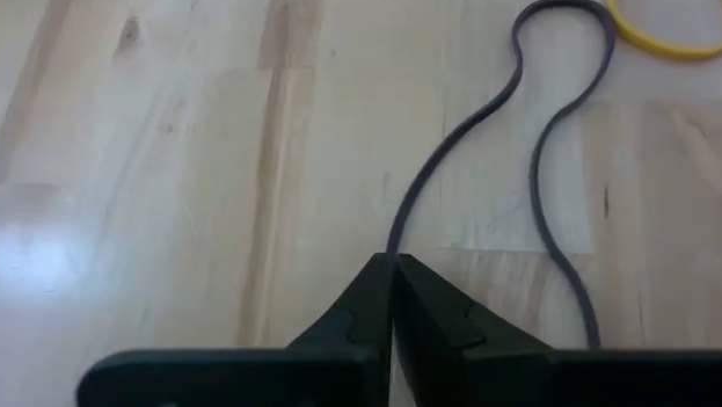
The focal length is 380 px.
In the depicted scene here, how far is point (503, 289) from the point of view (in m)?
0.11

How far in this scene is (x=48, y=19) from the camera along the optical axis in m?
0.15

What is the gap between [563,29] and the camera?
0.423 feet

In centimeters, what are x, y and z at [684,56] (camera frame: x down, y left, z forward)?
(-4.7, -10.3, 11.8)

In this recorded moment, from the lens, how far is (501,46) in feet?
0.43

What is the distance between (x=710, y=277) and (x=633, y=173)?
0.03m

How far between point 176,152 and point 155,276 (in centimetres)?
4.4

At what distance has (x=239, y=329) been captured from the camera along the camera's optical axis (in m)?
0.11

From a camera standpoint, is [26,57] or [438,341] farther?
[26,57]

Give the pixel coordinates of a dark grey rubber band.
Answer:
[535, 172]

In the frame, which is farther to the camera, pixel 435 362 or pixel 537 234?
pixel 537 234

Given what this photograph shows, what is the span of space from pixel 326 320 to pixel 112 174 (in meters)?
0.11

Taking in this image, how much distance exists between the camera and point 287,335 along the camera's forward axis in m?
0.11

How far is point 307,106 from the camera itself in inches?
5.22

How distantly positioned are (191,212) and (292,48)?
7.0cm

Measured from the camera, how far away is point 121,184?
131 millimetres

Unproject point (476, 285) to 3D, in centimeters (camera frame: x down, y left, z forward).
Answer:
(2.3, -3.3, 10.7)

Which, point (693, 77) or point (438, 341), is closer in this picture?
point (438, 341)
